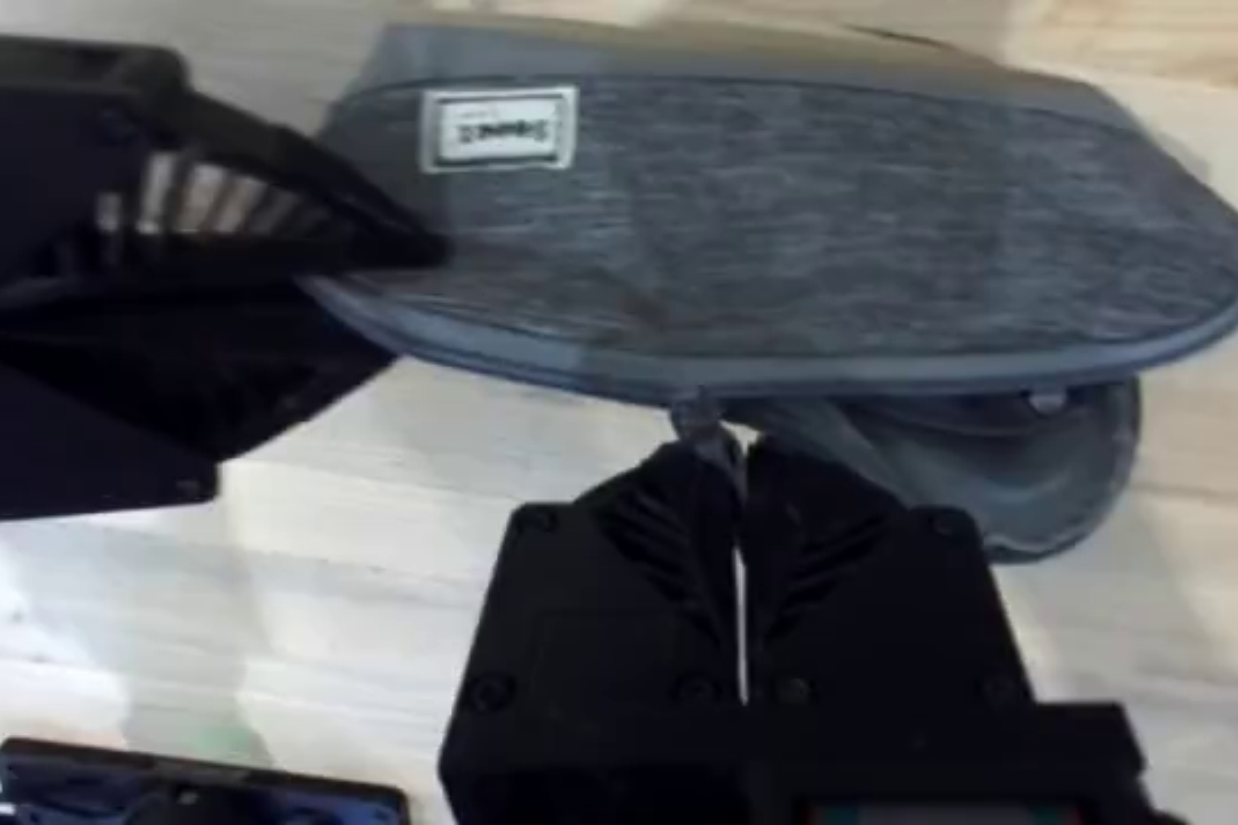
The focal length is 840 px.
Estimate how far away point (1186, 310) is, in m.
0.199
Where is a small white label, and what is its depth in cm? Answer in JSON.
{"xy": [500, 127], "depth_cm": 21.2}
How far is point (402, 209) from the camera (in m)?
0.205
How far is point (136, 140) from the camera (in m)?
0.139
